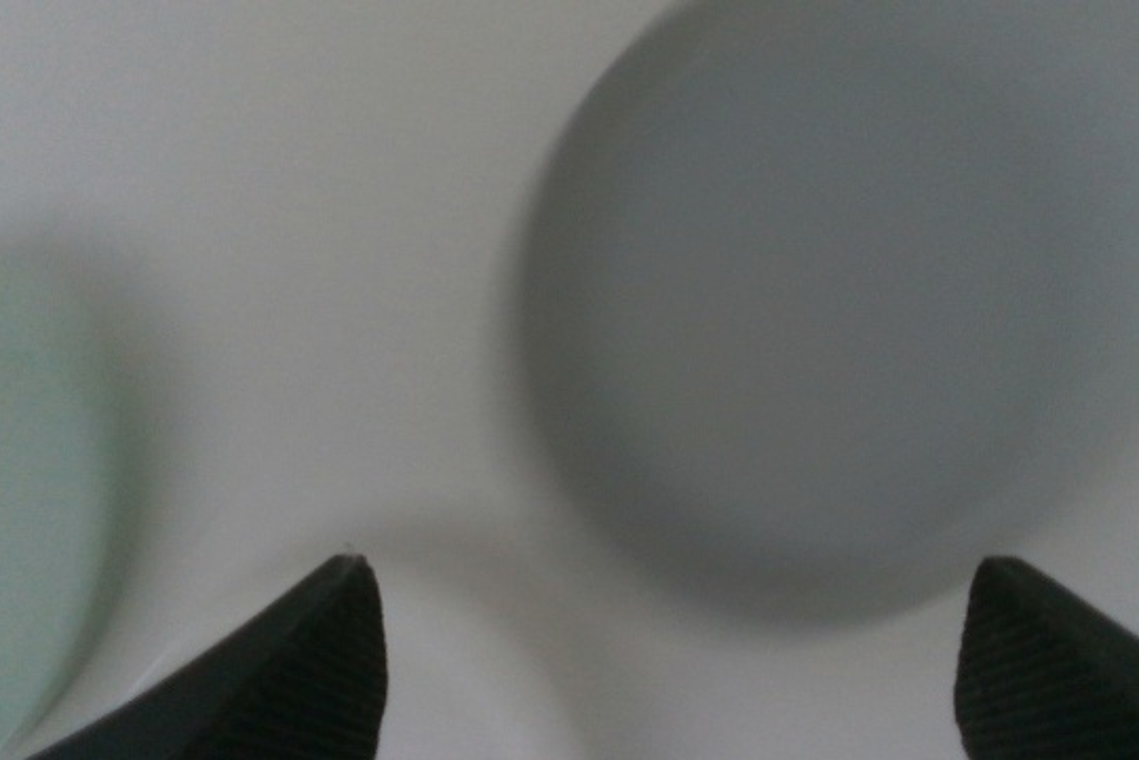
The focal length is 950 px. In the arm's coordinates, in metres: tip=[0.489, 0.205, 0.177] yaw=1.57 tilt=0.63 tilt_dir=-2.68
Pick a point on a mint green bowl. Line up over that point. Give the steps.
Mint green bowl: pixel (5, 465)
Going straight down, the gripper lands at: (818, 601)
Offset right in the picture ~ -0.289 m
Offset up in the picture ~ 0.045 m
Picture right, in the arm's axes = (cos(yaw), sin(yaw)) = (cos(1.57), sin(1.57)) = (0.001, 1.000)
Picture up, in the arm's axes = (-sin(yaw), cos(yaw)) = (-1.000, 0.001)
Move = offset right * picture right + offset up * picture up = -0.289 * (0.001, 1.000) + 0.045 * (-1.000, 0.001) = (-0.045, -0.289) m
Goal = tip + move = (0.489, 0.205) + (-0.045, -0.289) = (0.444, -0.084) m
Length of the move = sqrt((-0.045)**2 + (-0.289)**2) = 0.292 m
Lined up already (within 0.02 m)? 0.292 >= 0.02, so no
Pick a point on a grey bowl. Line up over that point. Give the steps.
Grey bowl: pixel (851, 317)
Going straight down, the gripper lands at: (818, 601)
Offset right in the picture ~ 0.013 m
Offset up in the picture ~ 0.078 m
Picture right, in the arm's axes = (cos(yaw), sin(yaw)) = (cos(1.57), sin(1.57)) = (0.001, 1.000)
Picture up, in the arm's axes = (-sin(yaw), cos(yaw)) = (-1.000, 0.001)
Move = offset right * picture right + offset up * picture up = 0.013 * (0.001, 1.000) + 0.078 * (-1.000, 0.001) = (-0.078, 0.013) m
Goal = tip + move = (0.489, 0.205) + (-0.078, 0.013) = (0.411, 0.218) m
Length of the move = sqrt((-0.078)**2 + 0.013**2) = 0.079 m
Lined up already (within 0.02 m)? 0.079 >= 0.02, so no
